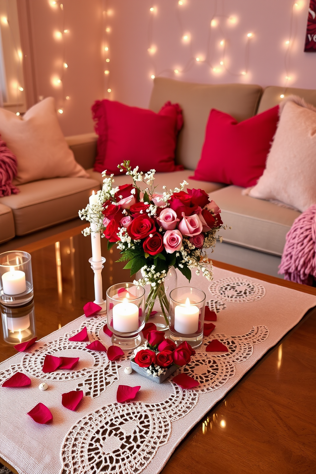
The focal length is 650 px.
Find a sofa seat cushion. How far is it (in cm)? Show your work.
Location: (164, 180)
Edges: (88, 173), (224, 185)
Size in the image = sqrt((224 - 88)^2 + (185 - 173)^2) = 137 px
True size ≈ 61.4 cm
Depth = focal length * true size / size in the image = 650 * 61.4 / 137 = 291.3 cm
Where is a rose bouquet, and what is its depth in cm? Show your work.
Location: (156, 229)
Edges: (100, 190), (211, 270)
Size in the image = sqrt((211 - 100)^2 + (270 - 190)^2) = 137 px
True size ≈ 33.7 cm
Depth = focal length * true size / size in the image = 650 * 33.7 / 137 = 159.9 cm
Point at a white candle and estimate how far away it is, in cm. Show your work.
Location: (95, 234)
Edges: (92, 191), (96, 261)
Size in the image = sqrt((96 - 92)^2 + (261 - 191)^2) = 70 px
True size ≈ 18.9 cm
Depth = focal length * true size / size in the image = 650 * 18.9 / 70 = 175.5 cm
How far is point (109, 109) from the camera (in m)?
3.101
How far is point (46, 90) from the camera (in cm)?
354.2
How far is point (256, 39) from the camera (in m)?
3.162
